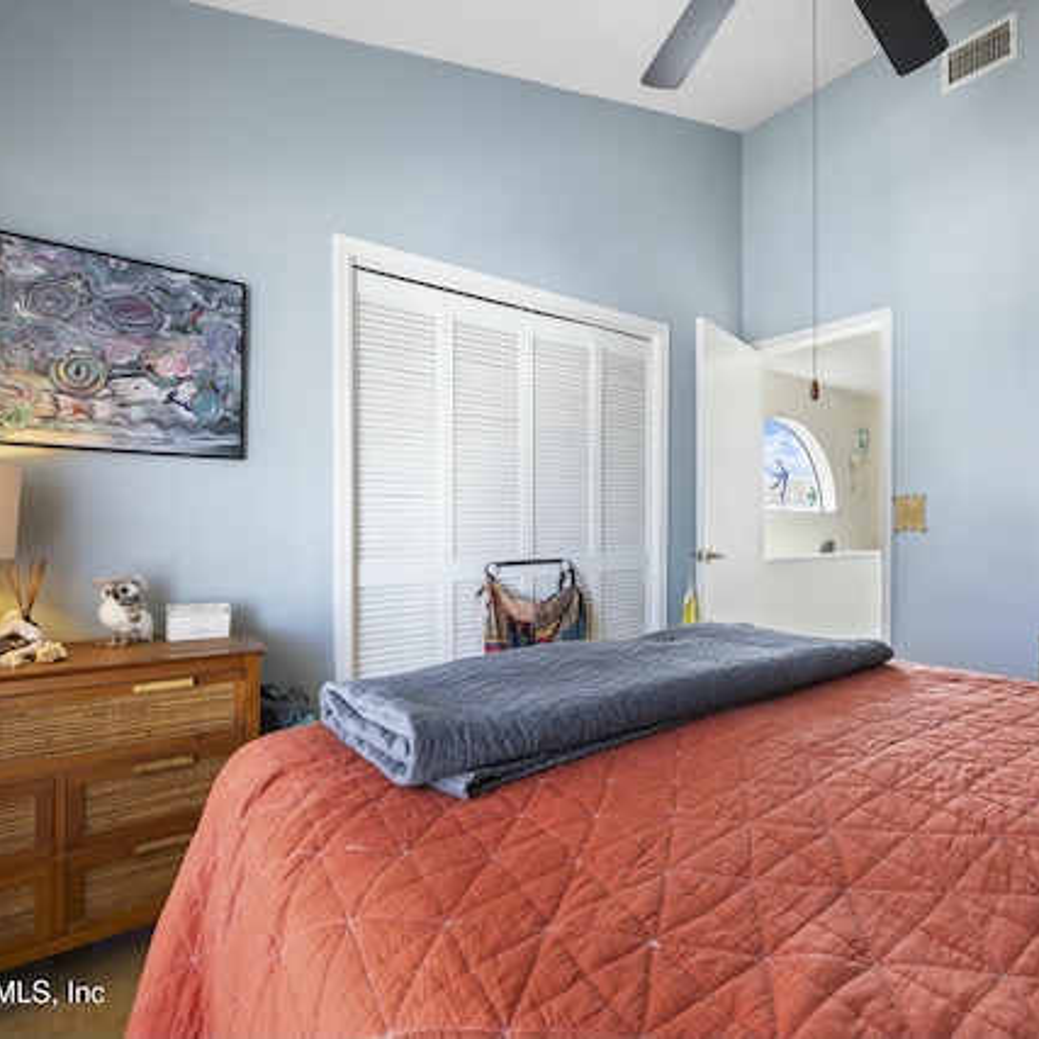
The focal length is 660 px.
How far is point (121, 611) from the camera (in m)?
1.906
